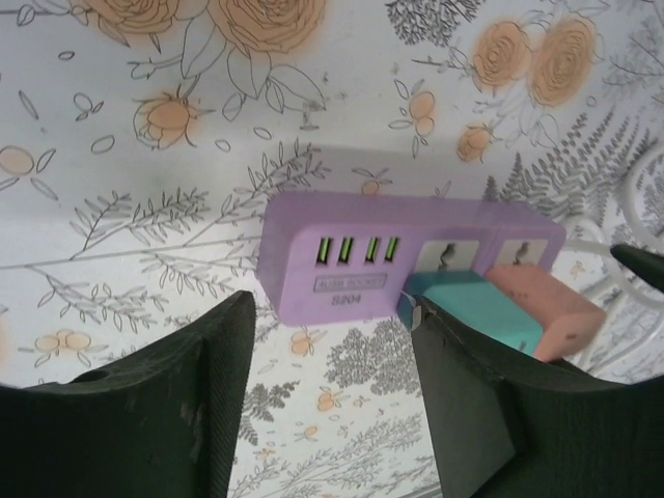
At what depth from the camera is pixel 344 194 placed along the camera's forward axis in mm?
182

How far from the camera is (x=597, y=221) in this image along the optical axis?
0.277 meters

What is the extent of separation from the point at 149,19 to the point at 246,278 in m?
0.106

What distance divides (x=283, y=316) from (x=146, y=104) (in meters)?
0.093

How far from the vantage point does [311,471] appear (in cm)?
29.3

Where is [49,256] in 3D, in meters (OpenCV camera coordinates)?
(-0.102, 0.003, 0.147)

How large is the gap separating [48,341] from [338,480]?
241 millimetres

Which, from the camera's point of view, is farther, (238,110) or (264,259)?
(264,259)

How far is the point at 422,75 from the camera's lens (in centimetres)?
17.0

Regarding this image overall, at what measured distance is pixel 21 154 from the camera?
0.128 m

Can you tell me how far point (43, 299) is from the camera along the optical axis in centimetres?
15.4

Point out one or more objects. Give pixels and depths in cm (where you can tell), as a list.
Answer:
- pink plug (545, 311): 17.5 cm
- teal plug (472, 316)
- purple strip (301, 228): 14.9 cm

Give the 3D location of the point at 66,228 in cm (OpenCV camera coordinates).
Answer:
(-9.4, -0.8, 14.4)

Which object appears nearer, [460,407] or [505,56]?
[460,407]

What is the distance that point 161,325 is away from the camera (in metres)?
0.180

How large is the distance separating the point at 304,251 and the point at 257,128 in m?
0.050

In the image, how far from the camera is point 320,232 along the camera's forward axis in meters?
0.152

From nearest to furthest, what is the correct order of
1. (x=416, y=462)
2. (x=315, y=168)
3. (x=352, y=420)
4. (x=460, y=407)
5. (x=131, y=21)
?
1. (x=460, y=407)
2. (x=131, y=21)
3. (x=315, y=168)
4. (x=352, y=420)
5. (x=416, y=462)
